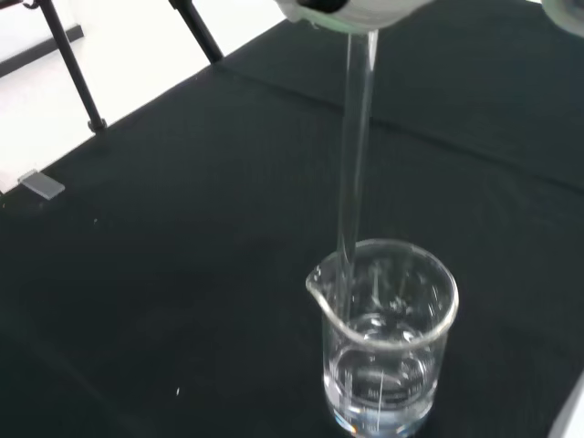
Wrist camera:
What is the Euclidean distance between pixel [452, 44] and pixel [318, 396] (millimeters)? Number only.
471
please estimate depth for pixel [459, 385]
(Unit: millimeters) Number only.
336
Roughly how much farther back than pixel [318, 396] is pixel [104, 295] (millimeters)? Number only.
66
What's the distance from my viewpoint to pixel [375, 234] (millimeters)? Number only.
432
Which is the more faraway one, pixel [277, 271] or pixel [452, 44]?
pixel [452, 44]
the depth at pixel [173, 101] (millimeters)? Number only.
585
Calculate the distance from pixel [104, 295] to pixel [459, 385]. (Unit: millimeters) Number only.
247
